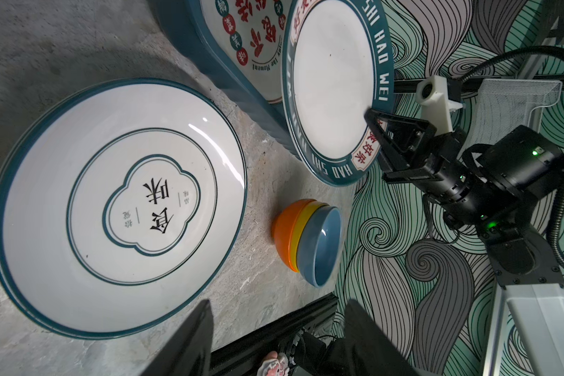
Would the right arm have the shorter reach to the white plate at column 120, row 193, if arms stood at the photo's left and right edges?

no

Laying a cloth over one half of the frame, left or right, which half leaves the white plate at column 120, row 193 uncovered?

right

